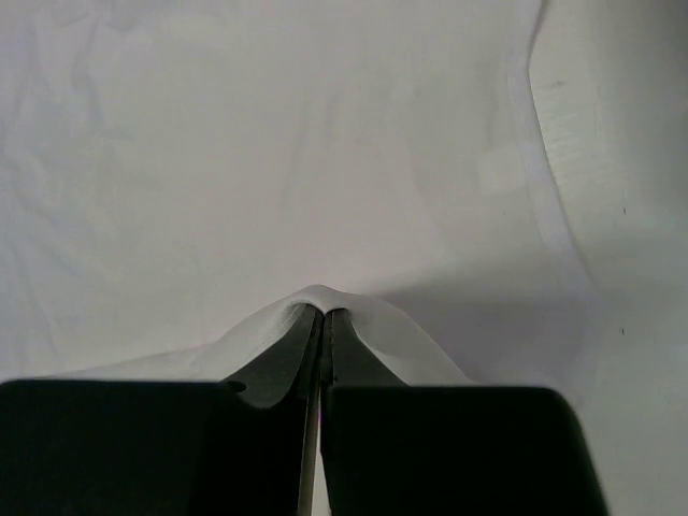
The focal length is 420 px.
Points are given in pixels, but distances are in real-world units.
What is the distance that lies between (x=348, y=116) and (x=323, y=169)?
0.036 m

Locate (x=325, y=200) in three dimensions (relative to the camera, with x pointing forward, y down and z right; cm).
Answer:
(27.4, -4.2, -1.2)

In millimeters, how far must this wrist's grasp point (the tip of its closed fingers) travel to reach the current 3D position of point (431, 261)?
124

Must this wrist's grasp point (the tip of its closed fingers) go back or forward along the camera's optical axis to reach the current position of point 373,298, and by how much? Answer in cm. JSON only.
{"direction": "forward", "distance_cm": 12.1}

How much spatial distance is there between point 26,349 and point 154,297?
0.163m

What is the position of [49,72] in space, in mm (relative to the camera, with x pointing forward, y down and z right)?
(336, -155, -238)

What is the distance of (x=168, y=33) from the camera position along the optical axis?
0.298 metres

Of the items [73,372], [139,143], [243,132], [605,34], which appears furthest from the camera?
[73,372]

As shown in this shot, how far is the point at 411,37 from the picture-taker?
24.6cm

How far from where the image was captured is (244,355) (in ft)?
0.982

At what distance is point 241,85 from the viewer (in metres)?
0.284

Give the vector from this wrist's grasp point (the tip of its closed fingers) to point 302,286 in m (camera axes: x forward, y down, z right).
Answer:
(0.137, -0.002, -0.022)

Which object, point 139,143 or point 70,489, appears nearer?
point 70,489

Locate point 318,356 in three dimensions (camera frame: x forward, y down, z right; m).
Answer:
(0.100, 0.022, -0.006)

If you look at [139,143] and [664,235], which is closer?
[664,235]

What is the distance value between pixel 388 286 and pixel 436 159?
8.3 cm

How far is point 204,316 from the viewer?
1.032ft

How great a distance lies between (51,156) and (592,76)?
1.298 feet

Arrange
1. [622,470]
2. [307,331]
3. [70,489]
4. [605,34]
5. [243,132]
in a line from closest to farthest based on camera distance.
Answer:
[70,489] → [307,331] → [605,34] → [622,470] → [243,132]

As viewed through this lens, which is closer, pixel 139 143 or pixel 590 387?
pixel 590 387

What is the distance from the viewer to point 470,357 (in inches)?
10.06

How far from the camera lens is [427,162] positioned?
0.824 feet

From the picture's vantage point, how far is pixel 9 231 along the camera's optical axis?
14.66 inches

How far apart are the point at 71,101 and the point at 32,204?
9.7cm

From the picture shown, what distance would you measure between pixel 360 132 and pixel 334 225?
0.060 metres

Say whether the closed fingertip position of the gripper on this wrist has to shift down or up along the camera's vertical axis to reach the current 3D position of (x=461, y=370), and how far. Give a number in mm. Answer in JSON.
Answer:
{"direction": "down", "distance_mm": 48}

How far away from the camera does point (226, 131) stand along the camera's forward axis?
292 mm
